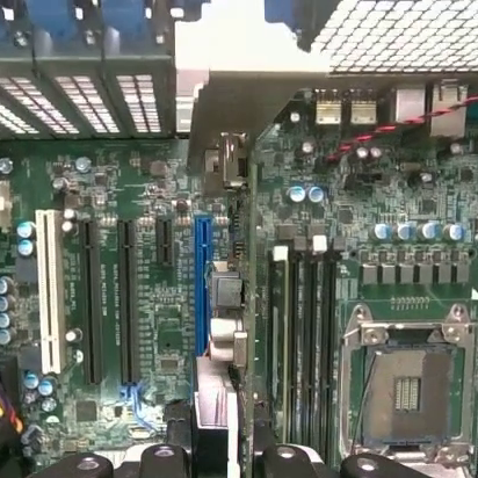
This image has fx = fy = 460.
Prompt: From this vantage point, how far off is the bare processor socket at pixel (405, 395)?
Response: 26 cm

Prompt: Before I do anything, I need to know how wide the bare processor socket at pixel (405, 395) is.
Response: 8 cm

